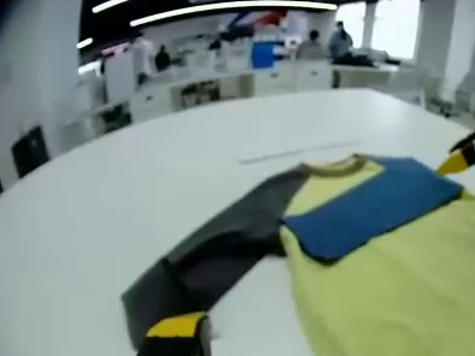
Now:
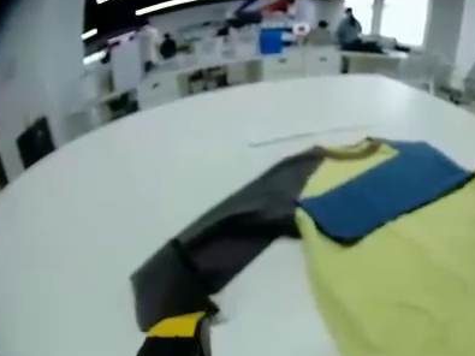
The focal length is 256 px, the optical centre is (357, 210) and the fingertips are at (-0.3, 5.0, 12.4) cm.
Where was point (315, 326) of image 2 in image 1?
[299, 345]
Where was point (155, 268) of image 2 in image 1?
[146, 287]
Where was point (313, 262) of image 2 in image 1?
[297, 281]
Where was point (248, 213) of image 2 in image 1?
[235, 232]
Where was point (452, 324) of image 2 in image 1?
[437, 341]
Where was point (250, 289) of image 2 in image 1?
[238, 308]
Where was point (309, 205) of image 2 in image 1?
[294, 223]
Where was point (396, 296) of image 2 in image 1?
[379, 315]
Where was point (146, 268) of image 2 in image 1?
[136, 287]
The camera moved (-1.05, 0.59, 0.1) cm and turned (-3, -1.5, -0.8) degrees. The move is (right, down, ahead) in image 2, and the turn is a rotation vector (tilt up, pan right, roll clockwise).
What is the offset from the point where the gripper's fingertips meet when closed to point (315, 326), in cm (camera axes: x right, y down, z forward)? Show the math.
Same point in image 1: (299, 345)
Lens distortion: too large to triangulate
Depth by eye ≈ 19.9 cm
Right of the camera ≈ -3.6 cm
Down from the camera ≈ 9.9 cm
From the fingertips = (right, down, depth) - fingertips = (-3.6, 9.9, 19.9) - (-0.3, 5.0, 12.4) = (-3.3, 4.9, 7.5) cm
Would the fingertips close on that exact spot? no
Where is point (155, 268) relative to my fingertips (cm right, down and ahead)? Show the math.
Same point in image 1: (146, 287)
Lens distortion: too large to triangulate
Depth by eye ≈ 20.2 cm
Right of the camera ≈ -21.3 cm
Down from the camera ≈ 6.2 cm
From the fingertips = (right, down, depth) - fingertips = (-21.3, 6.2, 20.2) - (-0.3, 5.0, 12.4) = (-21.0, 1.2, 7.8) cm
Would the fingertips close on that exact spot? no
